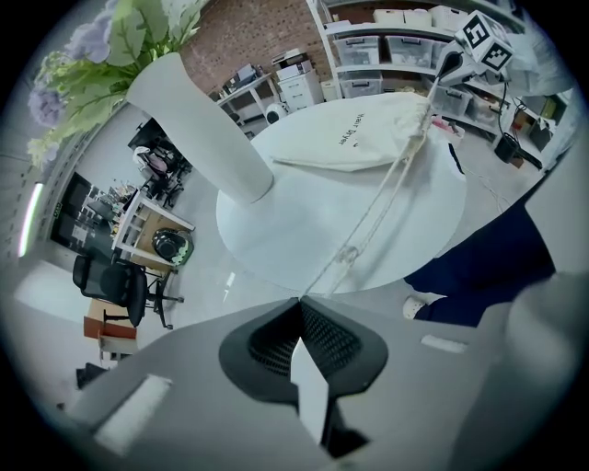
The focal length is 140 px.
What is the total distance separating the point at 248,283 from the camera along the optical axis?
930 mm

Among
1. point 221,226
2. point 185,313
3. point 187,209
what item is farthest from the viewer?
point 187,209

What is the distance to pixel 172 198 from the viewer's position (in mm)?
2359

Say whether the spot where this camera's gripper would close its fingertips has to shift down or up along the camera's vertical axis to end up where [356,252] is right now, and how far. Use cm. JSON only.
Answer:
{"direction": "up", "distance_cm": 3.2}

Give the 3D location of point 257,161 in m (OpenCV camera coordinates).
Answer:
(-0.064, -0.112, 0.202)

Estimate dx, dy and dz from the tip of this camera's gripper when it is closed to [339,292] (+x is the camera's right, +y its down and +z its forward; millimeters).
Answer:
(34, 8, 23)

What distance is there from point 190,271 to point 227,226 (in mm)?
1444

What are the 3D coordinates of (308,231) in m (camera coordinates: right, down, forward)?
(0.014, -0.001, 0.174)

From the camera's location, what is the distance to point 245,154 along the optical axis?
180mm

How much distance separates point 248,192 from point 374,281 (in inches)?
8.43

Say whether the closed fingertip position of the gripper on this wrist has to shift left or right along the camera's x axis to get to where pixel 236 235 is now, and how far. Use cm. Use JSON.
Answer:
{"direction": "left", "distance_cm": 10.9}

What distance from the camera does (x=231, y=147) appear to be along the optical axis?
0.526ft

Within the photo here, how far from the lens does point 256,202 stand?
0.760ft

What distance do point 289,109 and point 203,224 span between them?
5.988 feet

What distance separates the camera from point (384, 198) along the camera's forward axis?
0.505ft

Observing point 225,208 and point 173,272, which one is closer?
point 225,208

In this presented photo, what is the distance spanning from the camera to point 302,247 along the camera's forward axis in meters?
0.167

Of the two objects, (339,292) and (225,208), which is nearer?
(339,292)

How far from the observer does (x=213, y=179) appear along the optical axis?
0.603 ft

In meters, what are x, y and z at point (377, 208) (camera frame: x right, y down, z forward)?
(0.095, -0.028, 0.152)

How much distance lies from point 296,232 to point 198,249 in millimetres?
1538

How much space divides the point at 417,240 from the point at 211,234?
156.3 cm

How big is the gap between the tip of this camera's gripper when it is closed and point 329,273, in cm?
4.3

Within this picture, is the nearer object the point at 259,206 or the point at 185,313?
the point at 259,206

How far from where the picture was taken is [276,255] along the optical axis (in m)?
0.176

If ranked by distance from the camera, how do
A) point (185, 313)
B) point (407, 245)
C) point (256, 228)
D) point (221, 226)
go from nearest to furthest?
point (407, 245) < point (256, 228) < point (221, 226) < point (185, 313)

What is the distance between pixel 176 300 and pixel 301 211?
162.4 centimetres
